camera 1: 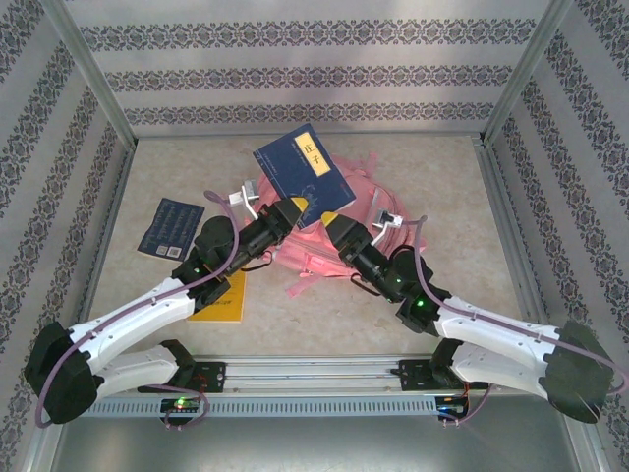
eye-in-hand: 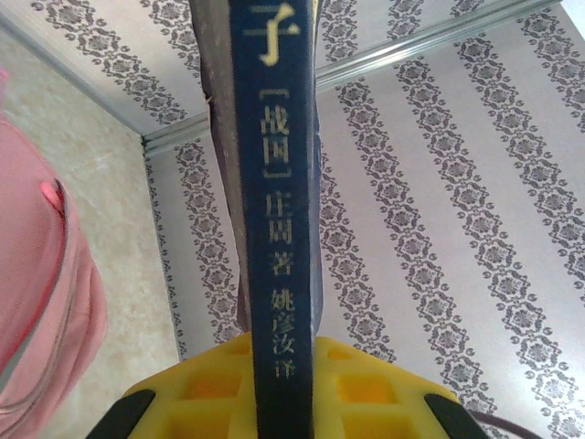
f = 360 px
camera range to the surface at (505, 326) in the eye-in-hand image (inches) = 25.1
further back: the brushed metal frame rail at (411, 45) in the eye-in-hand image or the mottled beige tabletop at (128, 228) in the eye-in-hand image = brushed metal frame rail
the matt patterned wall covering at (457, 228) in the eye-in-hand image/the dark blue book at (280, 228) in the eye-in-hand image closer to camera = dark blue book
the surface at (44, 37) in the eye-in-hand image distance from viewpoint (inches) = 21.4
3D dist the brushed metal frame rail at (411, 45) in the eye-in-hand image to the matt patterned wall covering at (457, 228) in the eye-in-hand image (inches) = 16.0
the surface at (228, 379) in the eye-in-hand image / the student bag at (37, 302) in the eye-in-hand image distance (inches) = 12.2
